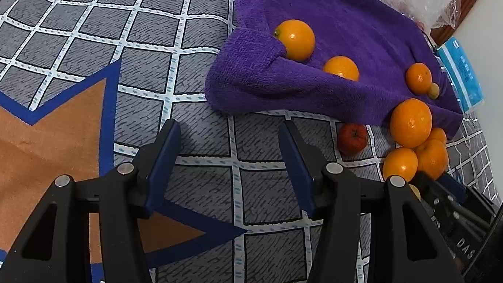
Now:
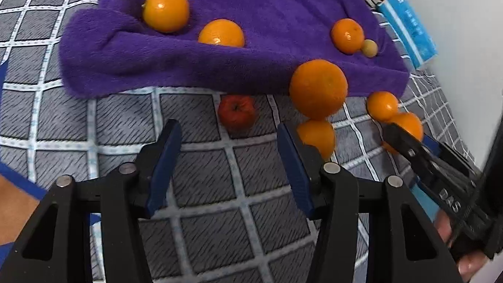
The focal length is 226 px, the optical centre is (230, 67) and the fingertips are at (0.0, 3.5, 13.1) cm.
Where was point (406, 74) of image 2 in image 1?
[460, 116]
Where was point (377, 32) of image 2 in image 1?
[439, 76]
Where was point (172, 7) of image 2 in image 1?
[303, 39]
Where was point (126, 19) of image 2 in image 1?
[281, 45]
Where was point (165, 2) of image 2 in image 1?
[297, 33]
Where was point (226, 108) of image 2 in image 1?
[347, 134]
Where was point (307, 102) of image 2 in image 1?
[405, 136]
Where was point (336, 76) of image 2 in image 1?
[427, 115]
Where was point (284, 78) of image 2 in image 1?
[386, 113]
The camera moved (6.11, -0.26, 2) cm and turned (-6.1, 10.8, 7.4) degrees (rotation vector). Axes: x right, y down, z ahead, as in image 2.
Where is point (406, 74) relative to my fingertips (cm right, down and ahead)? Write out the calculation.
Match in image 1: (460, 116)
Lens distortion: too large to triangulate
Estimated depth ≈ 21.4 cm
Right of the camera ≈ 21.5 cm
Down from the camera ≈ 0.8 cm
Offset = (right, down, depth) - fingertips = (21.5, 0.8, 21.4) - (0.0, 3.5, 13.1) = (21.5, -2.7, 8.3) cm
Is that point where the fingertips would close? no
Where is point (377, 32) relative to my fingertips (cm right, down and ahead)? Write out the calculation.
Match in image 1: (439, 76)
Lens distortion: too large to triangulate
Estimated depth ≈ 26.4 cm
Right of the camera ≈ 20.5 cm
Down from the camera ≈ -4.9 cm
Offset = (right, down, depth) - fingertips = (20.5, -4.9, 26.4) - (0.0, 3.5, 13.1) = (20.5, -8.4, 13.3) cm
Is that point where the fingertips would close? no
